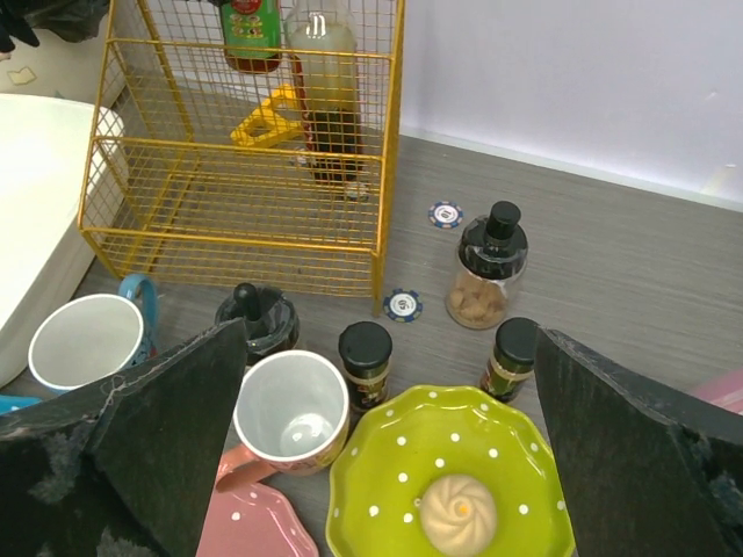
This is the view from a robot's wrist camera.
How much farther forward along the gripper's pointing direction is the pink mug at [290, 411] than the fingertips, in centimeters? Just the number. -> 10.3
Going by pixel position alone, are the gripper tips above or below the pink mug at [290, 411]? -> above
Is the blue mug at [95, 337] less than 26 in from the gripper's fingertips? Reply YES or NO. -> YES
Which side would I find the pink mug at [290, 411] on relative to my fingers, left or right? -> left
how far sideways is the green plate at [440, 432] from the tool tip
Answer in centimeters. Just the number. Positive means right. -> +4.1
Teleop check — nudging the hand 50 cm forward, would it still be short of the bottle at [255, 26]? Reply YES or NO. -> NO
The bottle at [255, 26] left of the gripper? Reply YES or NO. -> YES
